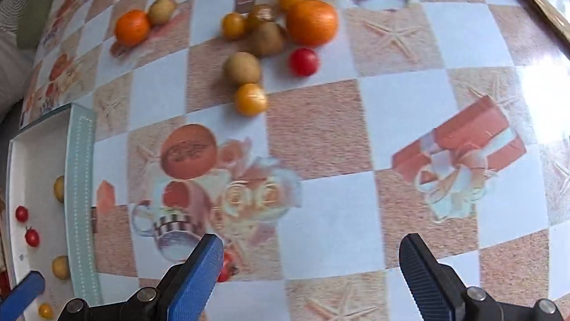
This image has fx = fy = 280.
Hey, how wide's the red cherry tomato near (303, 59)? A rough figure will do.
about 2 centimeters

Give me the range from the camera to the orange near (311, 21). A rough figure will do.
about 16 centimeters

How far is the small brown fruit near (241, 67) from me, looking through this camera? A rough figure will do.
about 17 centimeters

